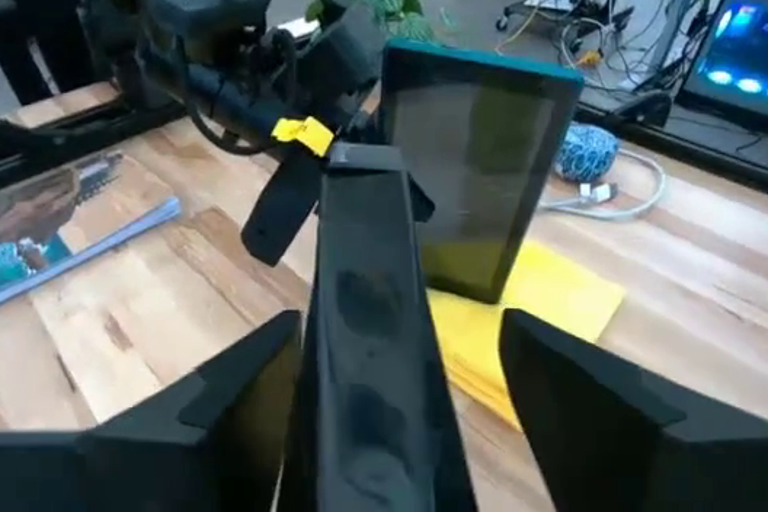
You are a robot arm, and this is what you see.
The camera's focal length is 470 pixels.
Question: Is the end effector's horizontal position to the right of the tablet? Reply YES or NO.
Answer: NO

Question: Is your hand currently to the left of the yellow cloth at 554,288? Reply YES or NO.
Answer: YES

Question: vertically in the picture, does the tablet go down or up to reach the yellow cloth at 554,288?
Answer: down

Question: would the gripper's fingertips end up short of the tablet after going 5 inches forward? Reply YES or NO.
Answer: YES

